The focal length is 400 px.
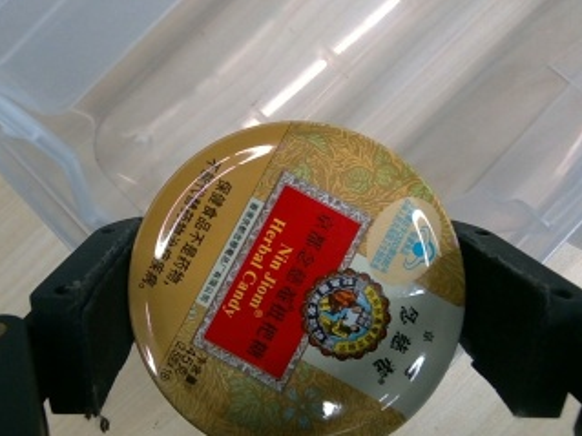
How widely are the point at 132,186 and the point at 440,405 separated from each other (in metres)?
0.197

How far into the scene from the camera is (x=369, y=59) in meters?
0.226

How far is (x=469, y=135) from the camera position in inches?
8.79

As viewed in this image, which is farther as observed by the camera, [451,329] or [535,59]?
[535,59]

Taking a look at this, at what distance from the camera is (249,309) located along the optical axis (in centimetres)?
7.7

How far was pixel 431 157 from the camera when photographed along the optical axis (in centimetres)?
22.1

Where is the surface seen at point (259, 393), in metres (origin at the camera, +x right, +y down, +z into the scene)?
(-0.006, 0.034, 0.076)

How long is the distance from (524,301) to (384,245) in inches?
1.01

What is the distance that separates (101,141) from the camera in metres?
0.213

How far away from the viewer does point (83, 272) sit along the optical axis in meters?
0.068

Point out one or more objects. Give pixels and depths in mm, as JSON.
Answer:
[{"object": "box", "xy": [376, 99], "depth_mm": 223}, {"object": "tin", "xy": [296, 280], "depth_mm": 78}]

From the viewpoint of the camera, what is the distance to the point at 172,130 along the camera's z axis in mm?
216

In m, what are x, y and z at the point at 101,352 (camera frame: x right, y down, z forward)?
(-0.034, 0.024, 0.068)

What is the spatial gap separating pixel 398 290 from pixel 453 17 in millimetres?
210

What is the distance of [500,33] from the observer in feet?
0.759

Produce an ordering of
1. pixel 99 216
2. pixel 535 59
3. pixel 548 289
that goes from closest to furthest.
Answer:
pixel 548 289
pixel 99 216
pixel 535 59

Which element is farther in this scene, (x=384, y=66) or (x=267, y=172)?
(x=384, y=66)

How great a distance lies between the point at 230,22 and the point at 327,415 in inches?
8.49
